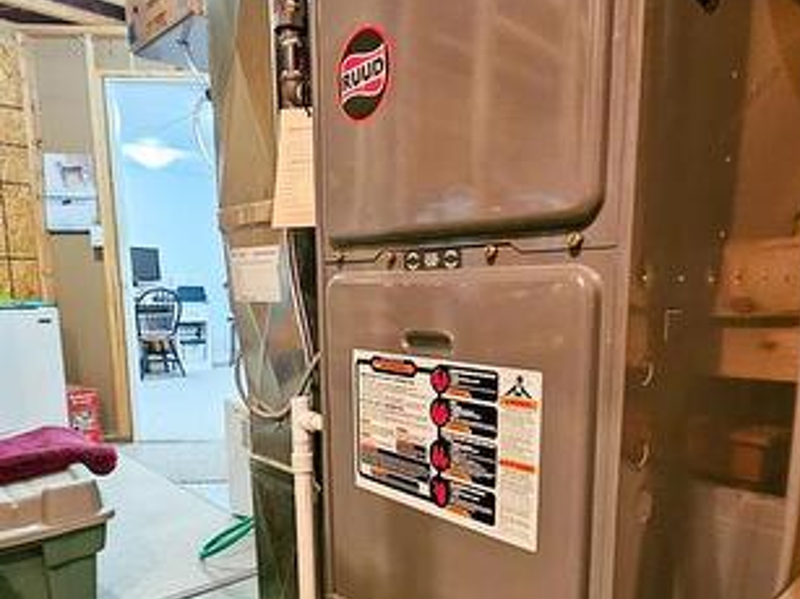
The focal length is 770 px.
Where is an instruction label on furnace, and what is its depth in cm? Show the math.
Position in the image: (452, 441)
Edges: (353, 371), (538, 503)
Apparent size = sqrt((538 - 353)^2 + (503 - 371)^2) = 227 px
Real size ≈ 26.1 cm
Depth = focal length * real size / apparent size = 770 * 26.1 / 227 = 88.5 cm
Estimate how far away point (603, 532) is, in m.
0.76
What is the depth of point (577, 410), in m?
0.76
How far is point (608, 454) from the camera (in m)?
0.75
